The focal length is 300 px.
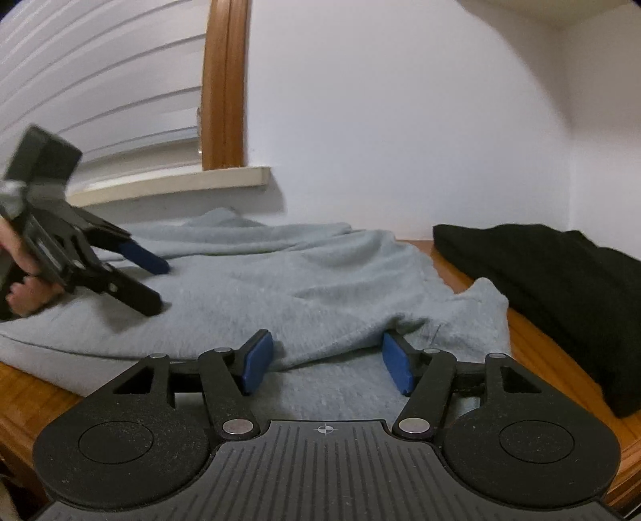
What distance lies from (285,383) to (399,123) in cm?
40.2

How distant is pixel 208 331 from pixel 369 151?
35.5cm

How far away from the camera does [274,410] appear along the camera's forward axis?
0.333 feet

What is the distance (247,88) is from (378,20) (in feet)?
0.774

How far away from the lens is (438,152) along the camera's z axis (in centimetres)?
40.3

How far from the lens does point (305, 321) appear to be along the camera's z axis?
0.500 feet

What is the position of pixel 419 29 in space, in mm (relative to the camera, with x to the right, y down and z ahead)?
(145, -385, 339)

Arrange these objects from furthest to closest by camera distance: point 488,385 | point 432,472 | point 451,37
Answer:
point 451,37 → point 488,385 → point 432,472

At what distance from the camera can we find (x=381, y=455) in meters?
0.051

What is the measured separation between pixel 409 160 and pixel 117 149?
537mm

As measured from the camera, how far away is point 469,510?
34 mm

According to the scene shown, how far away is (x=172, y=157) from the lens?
1.479ft

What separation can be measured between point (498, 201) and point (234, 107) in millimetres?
440

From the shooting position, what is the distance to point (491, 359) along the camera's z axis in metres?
0.083

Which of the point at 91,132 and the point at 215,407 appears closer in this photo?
the point at 215,407

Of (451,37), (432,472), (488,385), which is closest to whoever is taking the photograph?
(432,472)

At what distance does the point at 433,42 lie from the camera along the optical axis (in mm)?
345

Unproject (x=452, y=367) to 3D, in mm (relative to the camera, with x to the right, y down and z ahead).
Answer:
(39, 29, 84)

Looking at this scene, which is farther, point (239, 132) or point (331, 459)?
point (239, 132)

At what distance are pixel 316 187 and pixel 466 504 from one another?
16.77 inches

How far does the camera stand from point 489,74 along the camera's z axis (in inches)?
13.99

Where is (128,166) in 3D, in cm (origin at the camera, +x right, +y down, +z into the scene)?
(-38.5, -20.5, 45.7)
